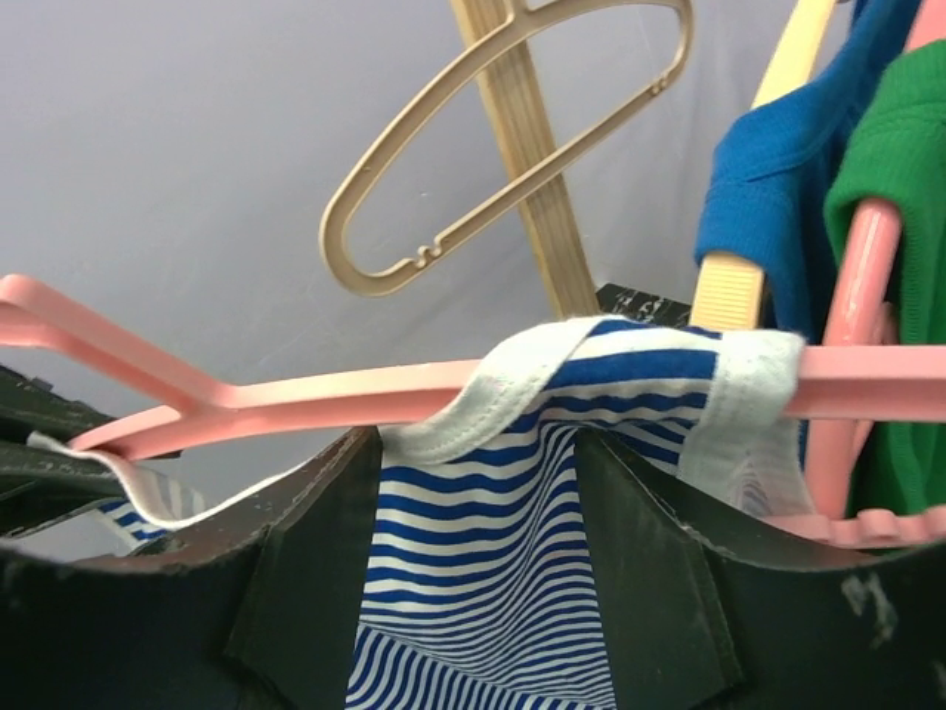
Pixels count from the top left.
Prompt: Distance from the end of the fingers to the striped cloth at [481, 617], please. Round it. Write numbers in words.
Response: six centimetres

